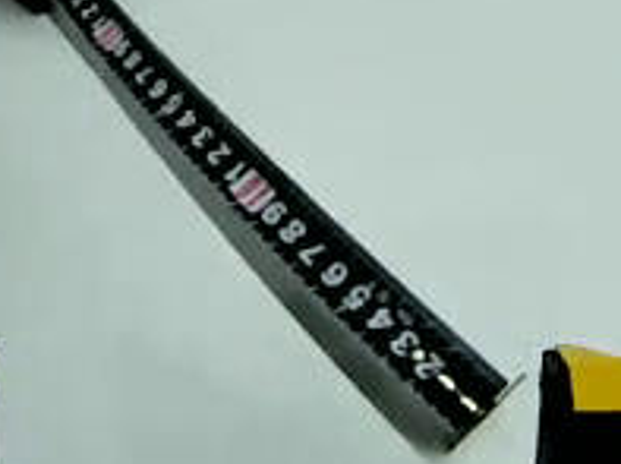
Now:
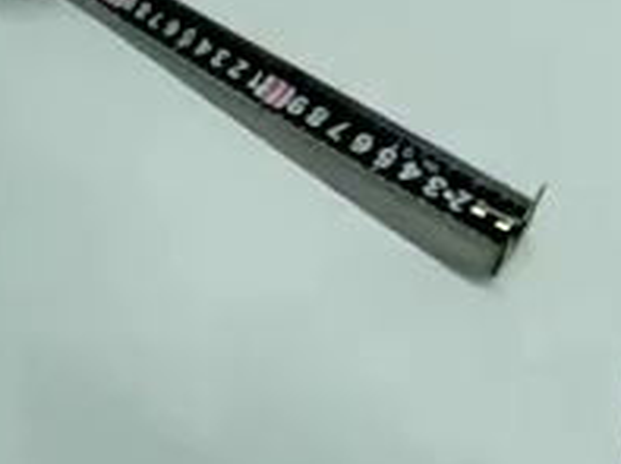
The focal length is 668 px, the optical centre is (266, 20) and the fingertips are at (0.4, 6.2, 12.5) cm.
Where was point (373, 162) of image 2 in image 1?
[342, 301]
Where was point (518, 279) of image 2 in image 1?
[474, 454]
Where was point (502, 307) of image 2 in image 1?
out of view
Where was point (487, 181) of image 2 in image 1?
[464, 349]
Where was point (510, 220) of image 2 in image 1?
[479, 399]
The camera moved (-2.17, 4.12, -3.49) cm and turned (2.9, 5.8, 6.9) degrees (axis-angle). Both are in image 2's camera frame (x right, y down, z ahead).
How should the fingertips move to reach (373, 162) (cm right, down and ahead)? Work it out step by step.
In image 1: (342, 301)
Lens distortion: noticeable, but triangulation still works here
Without the rotation = (342, 301) rotated by (-2.9, -5.8, -6.9) degrees = (311, 332)
Parallax in y = 332 − 162 = 170 px
Pixels from centre = 332 − 20 = 312 px
Depth = (focal length × move down − pixels from centre × move ahead) ÷ parallax = (668 × 4.12 − 312 × (-3.49)) ÷ 170 = (2752.16 − (-1088.88)) ÷ 170 = 3841.04 ÷ 170 = 22.6 cm
Right of the camera = (x − centre x) × depth ÷ focal length = (373 − 266) × 22.6 ÷ 668 = 3.6 cm
Down from the camera = (y − centre y) × depth ÷ focal length = (162 − 20) × 22.6 ÷ 668 = 4.8 cm
Offset = (right, down, depth) − fingertips = (3.6, 4.8, 22.6) − (0.4, 6.2, 12.5) = (3.2, -1.4, 10.1) cm
Between the fingers? no
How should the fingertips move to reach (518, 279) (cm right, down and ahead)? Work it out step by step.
In image 1: (474, 454)
Lens distortion: too large to triangulate
Depth ≈ 18.7 cm
Right of the camera ≈ 7.8 cm
Down from the camera ≈ 8.0 cm
Offset = (right, down, depth) − fingertips = (7.8, 8.0, 18.7) − (0.4, 6.2, 12.5) = (7.4, 1.8, 6.2) cm
Between the fingers? no
